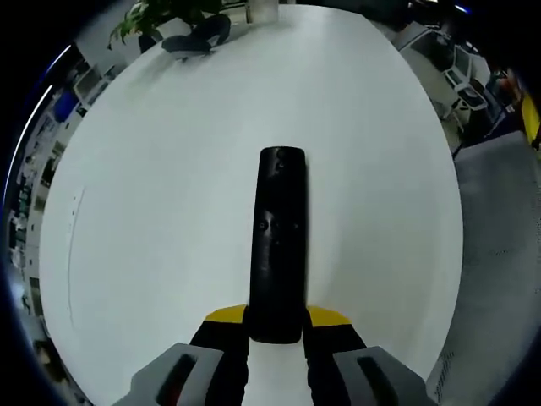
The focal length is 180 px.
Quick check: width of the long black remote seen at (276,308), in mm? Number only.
36
